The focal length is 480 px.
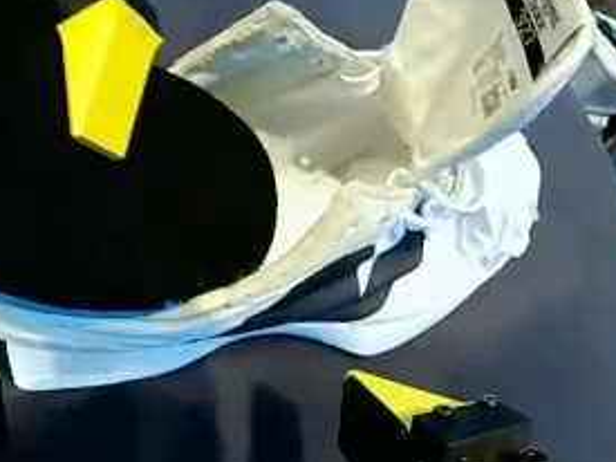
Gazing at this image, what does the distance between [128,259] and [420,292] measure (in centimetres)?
12.9

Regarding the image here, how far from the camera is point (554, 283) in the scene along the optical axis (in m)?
0.289

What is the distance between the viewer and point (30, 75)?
95 mm

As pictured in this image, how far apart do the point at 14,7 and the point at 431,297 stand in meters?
0.192

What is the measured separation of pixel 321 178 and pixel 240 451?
0.404ft

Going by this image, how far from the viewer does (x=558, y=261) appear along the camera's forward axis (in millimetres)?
299

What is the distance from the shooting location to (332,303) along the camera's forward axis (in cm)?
17.0

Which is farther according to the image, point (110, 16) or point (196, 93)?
point (196, 93)

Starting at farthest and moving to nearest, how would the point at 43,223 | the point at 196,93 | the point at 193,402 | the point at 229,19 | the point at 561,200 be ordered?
the point at 561,200 → the point at 229,19 → the point at 193,402 → the point at 196,93 → the point at 43,223

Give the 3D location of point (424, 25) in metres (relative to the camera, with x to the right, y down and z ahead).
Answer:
(0.044, -0.068, 0.150)

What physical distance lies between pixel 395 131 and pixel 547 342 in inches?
7.33

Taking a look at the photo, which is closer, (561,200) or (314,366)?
(314,366)

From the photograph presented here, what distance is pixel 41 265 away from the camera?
0.091 meters

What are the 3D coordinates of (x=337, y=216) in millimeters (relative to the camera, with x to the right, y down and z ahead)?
(7, -4, 121)

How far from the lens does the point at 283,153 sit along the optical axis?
0.643 feet

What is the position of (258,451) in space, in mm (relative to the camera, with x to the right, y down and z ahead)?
(-16, 96, 190)

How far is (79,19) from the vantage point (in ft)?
0.353

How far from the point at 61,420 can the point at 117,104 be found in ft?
0.444

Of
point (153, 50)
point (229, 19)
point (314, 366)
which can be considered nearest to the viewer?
point (153, 50)

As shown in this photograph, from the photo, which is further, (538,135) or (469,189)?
(538,135)

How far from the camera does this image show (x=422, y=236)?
0.606ft

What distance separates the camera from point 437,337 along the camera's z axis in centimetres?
24.3
